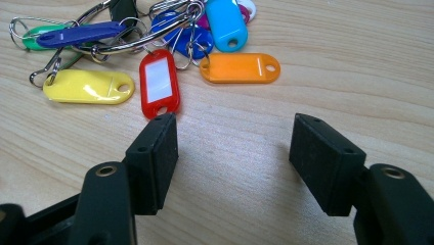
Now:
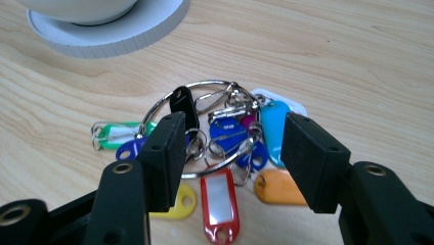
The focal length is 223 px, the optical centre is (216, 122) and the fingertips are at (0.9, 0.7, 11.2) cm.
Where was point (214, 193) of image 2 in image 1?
[153, 75]
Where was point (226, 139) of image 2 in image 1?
[166, 23]
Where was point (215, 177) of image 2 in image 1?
[155, 62]
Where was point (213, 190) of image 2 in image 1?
[152, 75]
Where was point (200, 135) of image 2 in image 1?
[140, 26]
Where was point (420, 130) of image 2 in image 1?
[368, 19]
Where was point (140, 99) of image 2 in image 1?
[76, 7]
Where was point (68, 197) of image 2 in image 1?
out of view
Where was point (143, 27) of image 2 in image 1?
out of view
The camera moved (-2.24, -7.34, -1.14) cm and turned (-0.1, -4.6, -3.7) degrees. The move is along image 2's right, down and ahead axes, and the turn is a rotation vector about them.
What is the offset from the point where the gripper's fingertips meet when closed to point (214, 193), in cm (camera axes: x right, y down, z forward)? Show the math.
Same point in image 1: (153, 75)
Lens distortion: small
Without the rotation = (153, 75) rotated by (0.1, 4.6, 3.7) degrees = (175, 72)
Shift in y = 72 - 193 = -121 px
Pixels from centre = 72 - 122 = -50 px
Depth = (focal length · move down - pixels from centre · move ahead) / shift = (223 · (-7.34) - (-50) · (-1.14)) / (-121) = (-1636.82 - 57) / (-121) = -1693.82 / (-121) = 14.0 cm
Right of the camera = (x - centre x) · depth / focal length = (214 - 216) · 14.0 / 223 = -0.1 cm
Down from the camera = (y - centre y) · depth / focal length = (193 - 122) · 14.0 / 223 = 4.5 cm
Offset = (right, down, depth) - fingertips = (-0.1, 4.5, 14.0) - (0.9, 0.7, 11.2) = (-1.0, 3.8, 2.8) cm
Is that point where the fingertips would close? no
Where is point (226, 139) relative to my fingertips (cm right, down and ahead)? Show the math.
Same point in image 1: (166, 23)
Lens distortion: small
Without the rotation = (166, 23) rotated by (0.1, 4.6, 3.7) degrees = (191, 21)
Shift in y = 21 - 139 = -118 px
Pixels from centre = 21 - 122 = -101 px
Depth = (focal length · move down - pixels from centre · move ahead) / shift = (223 · (-7.34) - (-101) · (-1.14)) / (-118) = (-1636.82 - 115.14) / (-118) = -1751.96 / (-118) = 14.8 cm
Right of the camera = (x - centre x) · depth / focal length = (226 - 216) · 14.8 / 223 = 0.7 cm
Down from the camera = (y - centre y) · depth / focal length = (139 - 122) · 14.8 / 223 = 1.1 cm
Offset = (right, down, depth) - fingertips = (0.7, 1.1, 14.8) - (0.9, 0.7, 11.2) = (-0.2, 0.4, 3.6) cm
Is that point where the fingertips would close? no
